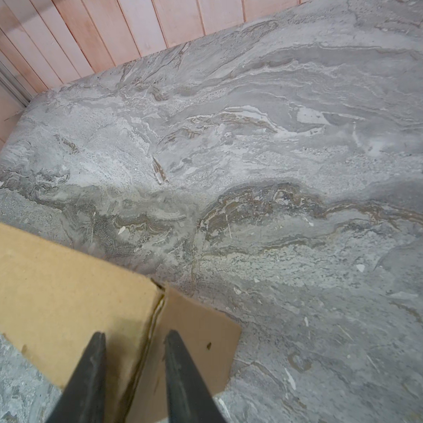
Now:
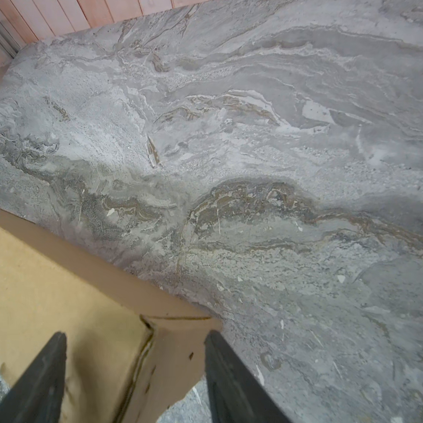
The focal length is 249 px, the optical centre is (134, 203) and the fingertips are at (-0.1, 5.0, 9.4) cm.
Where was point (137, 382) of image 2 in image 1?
[153, 342]
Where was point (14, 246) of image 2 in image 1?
[31, 241]
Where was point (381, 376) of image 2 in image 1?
[422, 365]
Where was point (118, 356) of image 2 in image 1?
[133, 317]
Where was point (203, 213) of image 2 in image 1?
[212, 220]
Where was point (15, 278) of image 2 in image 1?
[34, 269]
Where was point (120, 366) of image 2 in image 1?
[135, 325]
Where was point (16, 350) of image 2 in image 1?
[36, 331]
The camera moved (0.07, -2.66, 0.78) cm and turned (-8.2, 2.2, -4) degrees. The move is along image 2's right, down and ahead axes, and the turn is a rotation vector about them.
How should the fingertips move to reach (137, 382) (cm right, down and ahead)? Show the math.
In image 1: (153, 342)
Lens distortion: small
With the camera's turn undone = (153, 342) rotated by (8.2, -2.2, 4) degrees = (135, 299)
Shift in y = 299 - 382 = -83 px
Pixels from centre = 299 - 203 = 96 px
Depth = (focal length · move down - pixels from centre · move ahead) / shift = (249 · (-2.66) - 96 · 0.78) / (-83) = (-662.34 - 74.88) / (-83) = -737.22 / (-83) = 8.9 cm
Right of the camera ≈ 0.1 cm
Down from the camera ≈ 6.0 cm
Offset = (right, down, depth) - fingertips = (0.1, 6.0, 8.9) - (-0.1, 5.0, 9.4) = (0.2, 1.0, -0.5) cm
Between the fingers? yes
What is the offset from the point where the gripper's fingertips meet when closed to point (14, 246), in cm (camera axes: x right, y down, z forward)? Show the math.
In image 1: (31, 241)
Lens distortion: small
With the camera's turn undone = (31, 241) rotated by (8.2, -2.2, 4) degrees = (19, 198)
Shift in y = 198 - 246 = -48 px
Pixels from centre = 198 - 203 = -5 px
Depth = (focal length · move down - pixels from centre · move ahead) / shift = (249 · (-2.66) - (-5) · 0.78) / (-48) = (-662.34 - (-3.9)) / (-48) = -658.44 / (-48) = 13.7 cm
Right of the camera ≈ -6.6 cm
Down from the camera ≈ 2.2 cm
Offset = (right, down, depth) - fingertips = (-6.6, 2.2, 13.7) - (-0.1, 5.0, 9.4) = (-6.5, -2.8, 4.3) cm
Between the fingers? no
